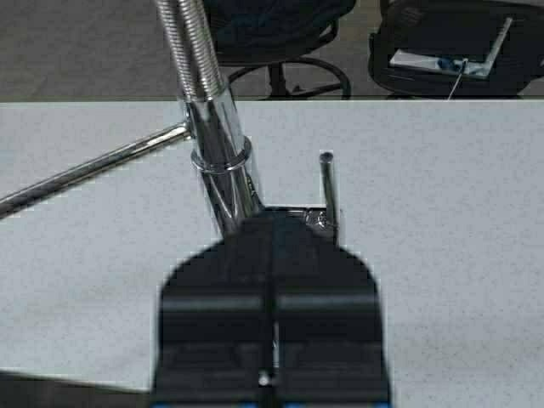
farther item, point (x=494, y=66) vs point (x=278, y=138)	point (x=494, y=66)
more distant of point (x=37, y=320) / point (x=230, y=146)	point (x=37, y=320)
depth to point (x=489, y=297)	52 centimetres
point (x=223, y=36) depth (from camera)	153 centimetres
point (x=520, y=315) distance to camera	50 centimetres
d(point (x=489, y=297), point (x=520, y=315))	3 centimetres
